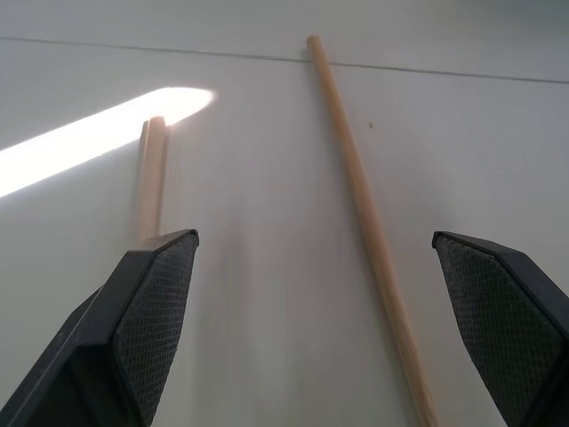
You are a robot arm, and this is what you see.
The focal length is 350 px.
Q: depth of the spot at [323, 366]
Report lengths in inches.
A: 4.6 in
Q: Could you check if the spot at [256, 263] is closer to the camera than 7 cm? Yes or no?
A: no
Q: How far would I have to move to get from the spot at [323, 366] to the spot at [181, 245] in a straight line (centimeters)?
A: 6.4 cm
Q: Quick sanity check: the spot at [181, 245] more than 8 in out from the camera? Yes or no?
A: no
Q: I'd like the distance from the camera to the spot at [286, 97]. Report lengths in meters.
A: 0.186 m
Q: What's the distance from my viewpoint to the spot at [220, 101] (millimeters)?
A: 187 mm
